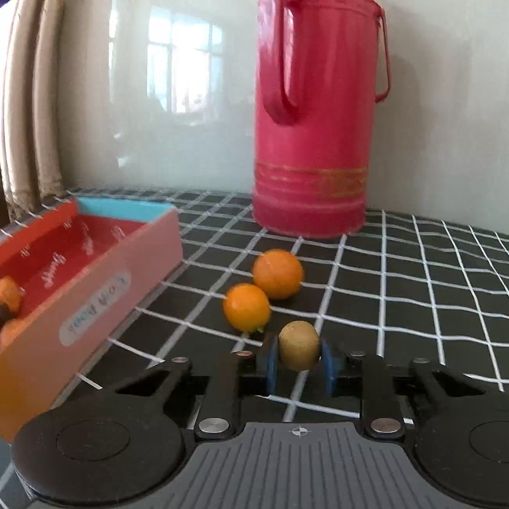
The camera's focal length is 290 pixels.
1. With two side-by-side cameras at this spot, which would have the smaller pixel offset between views: the small tan fruit located at x=299, y=342 or the small orange fruit located at x=244, y=304?
a) the small orange fruit
b) the small tan fruit
a)
2. If the small tan fruit located at x=299, y=342 and the tall pink thermos flask swapped places, would the small tan fruit located at x=299, y=342 look smaller to the camera afterward?
a) yes
b) no
a)
